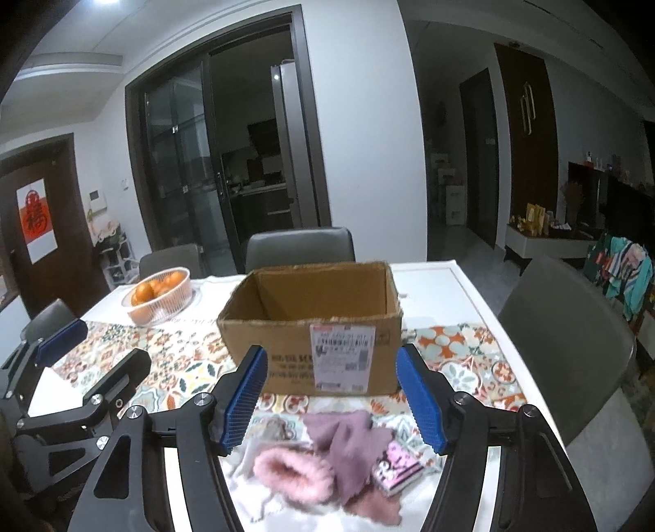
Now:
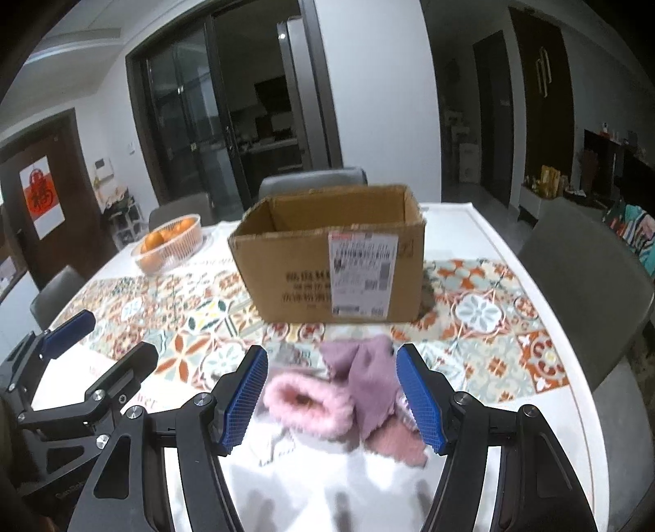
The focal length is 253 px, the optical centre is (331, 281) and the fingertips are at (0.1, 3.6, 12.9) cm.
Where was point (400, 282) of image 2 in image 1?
[378, 363]
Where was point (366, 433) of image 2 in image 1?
[345, 499]
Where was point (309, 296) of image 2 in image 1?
[293, 374]
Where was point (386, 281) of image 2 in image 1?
[365, 363]
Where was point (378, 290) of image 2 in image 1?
[358, 370]
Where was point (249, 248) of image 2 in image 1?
[236, 331]
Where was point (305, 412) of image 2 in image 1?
[291, 481]
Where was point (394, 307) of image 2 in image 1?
[373, 383]
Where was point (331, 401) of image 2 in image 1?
[313, 474]
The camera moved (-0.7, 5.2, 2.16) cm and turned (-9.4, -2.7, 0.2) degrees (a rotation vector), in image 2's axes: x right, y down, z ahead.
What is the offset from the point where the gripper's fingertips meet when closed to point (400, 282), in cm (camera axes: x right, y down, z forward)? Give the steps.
Same point in image 1: (378, 363)
Lens distortion: too large to triangulate
Depth by eye ~ 28.8 cm
Right of the camera ~ 8.0 cm
Down from the camera ~ 0.0 cm
From the fingertips = (right, down, depth) - fingertips = (8.0, 0.0, 28.8) - (0.1, 3.6, 12.9) = (7.9, -3.6, 15.9) cm
Between the fingers? no
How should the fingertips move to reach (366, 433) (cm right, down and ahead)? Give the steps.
Same point in image 1: (345, 499)
Lens distortion: noticeable, but triangulation still works here
Without the rotation = (345, 499) rotated by (9.4, 2.7, -0.2) degrees = (355, 436)
Shift in x = 355 - 366 = -11 px
Pixels from centre = 355 - 331 = 24 px
Depth = (focal length * move right - pixels from centre * move ahead) / shift = (253 * (-0.7) - 24 * 2.16) / (-11) = (-177.1 - 51.84) / (-11) = -228.94 / (-11) = 20.8 cm
Right of the camera ~ 3.4 cm
Down from the camera ~ 14.4 cm
From the fingertips = (right, down, depth) - fingertips = (3.4, 14.4, 20.8) - (0.1, 3.6, 12.9) = (3.3, 10.8, 7.9) cm
Between the fingers? no
